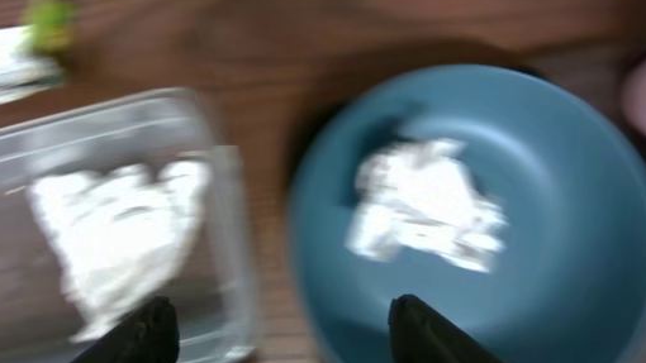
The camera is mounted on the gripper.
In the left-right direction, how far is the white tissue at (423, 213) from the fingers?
right 8.5 cm

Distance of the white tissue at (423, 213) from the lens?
24.1 cm

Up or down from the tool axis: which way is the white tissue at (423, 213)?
down

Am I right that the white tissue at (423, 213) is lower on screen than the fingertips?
no

